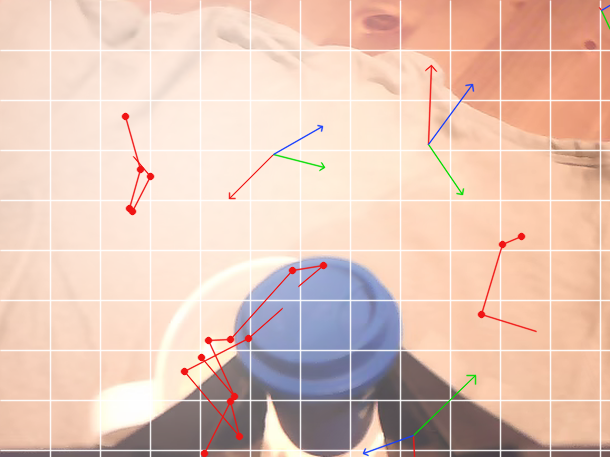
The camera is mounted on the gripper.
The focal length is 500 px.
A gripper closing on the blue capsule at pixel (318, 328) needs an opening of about three centimetres.
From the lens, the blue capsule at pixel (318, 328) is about ten centimetres away.
